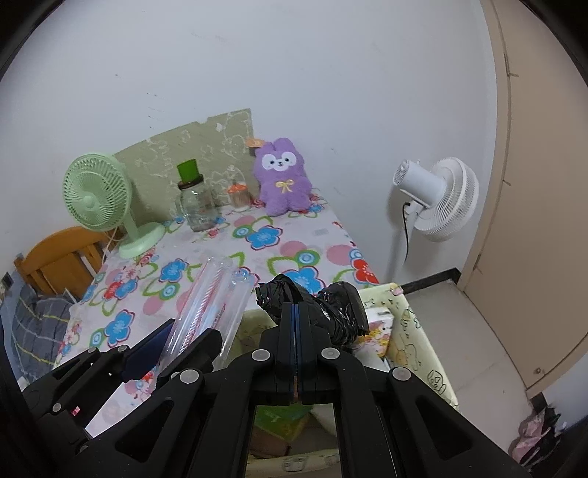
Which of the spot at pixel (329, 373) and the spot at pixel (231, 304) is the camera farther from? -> the spot at pixel (231, 304)
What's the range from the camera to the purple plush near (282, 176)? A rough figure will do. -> roughly 55 cm
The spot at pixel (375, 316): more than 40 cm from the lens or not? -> no
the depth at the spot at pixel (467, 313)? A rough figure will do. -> roughly 98 cm
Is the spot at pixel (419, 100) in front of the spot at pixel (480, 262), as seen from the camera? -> yes
